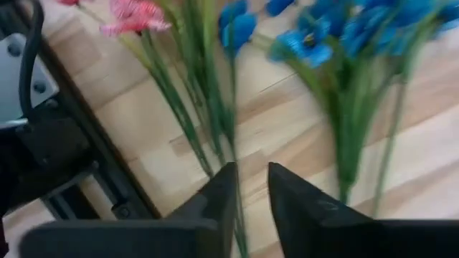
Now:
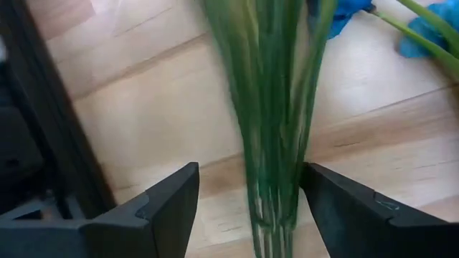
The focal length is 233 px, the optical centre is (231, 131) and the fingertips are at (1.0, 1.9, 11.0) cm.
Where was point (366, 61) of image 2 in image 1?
[254, 66]
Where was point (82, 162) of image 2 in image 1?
[107, 147]
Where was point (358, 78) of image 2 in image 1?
[251, 76]
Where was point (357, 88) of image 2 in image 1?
[252, 81]
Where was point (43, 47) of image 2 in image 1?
[72, 82]
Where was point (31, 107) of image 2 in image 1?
[75, 116]
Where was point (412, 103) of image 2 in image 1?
[279, 84]
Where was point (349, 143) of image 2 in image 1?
[253, 110]
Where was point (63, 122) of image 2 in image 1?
[92, 125]
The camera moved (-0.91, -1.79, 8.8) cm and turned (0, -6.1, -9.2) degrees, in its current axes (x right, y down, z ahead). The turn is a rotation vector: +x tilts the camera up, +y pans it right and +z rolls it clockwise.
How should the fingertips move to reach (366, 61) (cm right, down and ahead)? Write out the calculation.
Same point in image 1: (254, 66)
Lens distortion: small
Without the rotation = (254, 66) rotated by (0, 6.1, 9.2) degrees = (290, 71)
Shift in x = 290 − 366 = -76 px
Pixels from centre = 290 − 231 = 59 px
Depth = (focal length × move right − pixels from centre × move ahead) / shift = (233 × (-0.91) − 59 × 8.8) / (-76) = (-212.03 − 519.2) / (-76) = -731.23 / (-76) = 9.6 cm
Right of the camera = (x − centre x) × depth / focal length = (366 − 231) × 9.6 / 233 = 5.6 cm
Down from the camera = (y − centre y) × depth / focal length = (61 − 131) × 9.6 / 233 = -2.9 cm
From the fingertips = (right, down, depth) − fingertips = (5.6, -2.9, 9.6) − (1.0, 1.9, 11.0) = (4.6, -4.8, -1.4) cm
Between the fingers? no
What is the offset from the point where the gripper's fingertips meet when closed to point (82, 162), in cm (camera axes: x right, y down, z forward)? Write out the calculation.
Same point in image 1: (107, 147)
Lens distortion: small
Without the rotation = (107, 147) rotated by (0, 6.1, 9.2) degrees = (136, 129)
Shift in x = 136 − 82 = 54 px
Pixels from centre = 136 − 231 = -95 px
Depth = (focal length × move right − pixels from centre × move ahead) / shift = (233 × (-0.91) − (-95) × 8.8) / 54 = (-212.03 − (-836)) / 54 = 623.97 / 54 = 11.6 cm
Right of the camera = (x − centre x) × depth / focal length = (82 − 231) × 11.6 / 233 = -7.4 cm
Down from the camera = (y − centre y) × depth / focal length = (162 − 131) × 11.6 / 233 = 1.5 cm
From the fingertips = (right, down, depth) − fingertips = (-7.4, 1.5, 11.6) − (1.0, 1.9, 11.0) = (-8.4, -0.4, 0.6) cm
Between the fingers? no
